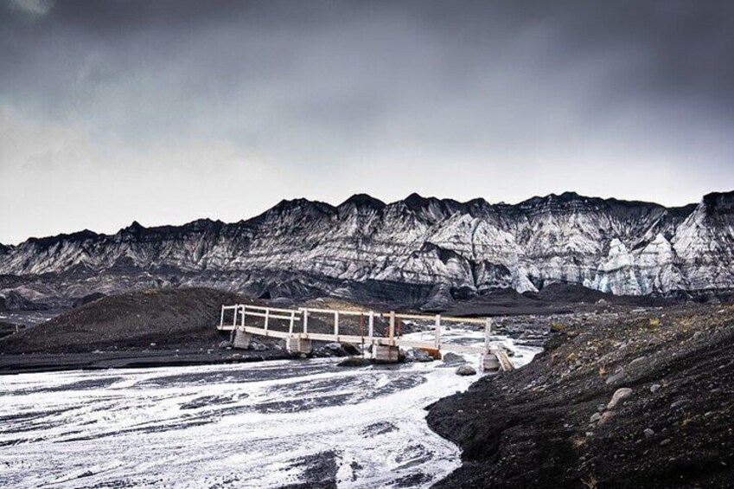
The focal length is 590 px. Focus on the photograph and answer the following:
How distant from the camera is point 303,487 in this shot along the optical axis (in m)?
10.9

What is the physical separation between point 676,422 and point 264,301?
56.7 meters

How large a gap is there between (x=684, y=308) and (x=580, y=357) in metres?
55.0

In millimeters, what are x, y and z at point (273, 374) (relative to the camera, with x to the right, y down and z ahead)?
(-4636, 6439, 29453)

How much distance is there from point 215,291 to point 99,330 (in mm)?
14650

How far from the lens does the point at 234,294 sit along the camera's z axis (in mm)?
58812

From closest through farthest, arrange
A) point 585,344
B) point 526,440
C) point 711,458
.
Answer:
point 711,458
point 526,440
point 585,344

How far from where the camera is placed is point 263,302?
203 ft

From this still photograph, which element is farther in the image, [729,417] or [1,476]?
[1,476]

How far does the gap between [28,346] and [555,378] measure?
34.8 m

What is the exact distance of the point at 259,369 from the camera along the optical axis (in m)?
31.6

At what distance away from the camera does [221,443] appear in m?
14.7

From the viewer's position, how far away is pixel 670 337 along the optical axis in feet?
54.7

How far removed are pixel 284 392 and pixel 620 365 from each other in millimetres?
12841

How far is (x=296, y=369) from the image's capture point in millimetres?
31547

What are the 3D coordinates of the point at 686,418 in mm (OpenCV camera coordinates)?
(4807, 2611, 8914)

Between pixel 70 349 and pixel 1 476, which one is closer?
pixel 1 476

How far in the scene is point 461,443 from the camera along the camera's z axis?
1389 centimetres

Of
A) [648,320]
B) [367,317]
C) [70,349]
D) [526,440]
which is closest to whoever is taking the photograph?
[526,440]

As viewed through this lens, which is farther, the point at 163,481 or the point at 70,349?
the point at 70,349

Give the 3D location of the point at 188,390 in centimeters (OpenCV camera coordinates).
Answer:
(-714, 585, 2377)

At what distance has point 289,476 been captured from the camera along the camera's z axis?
11.7m

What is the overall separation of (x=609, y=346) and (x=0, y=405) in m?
20.7
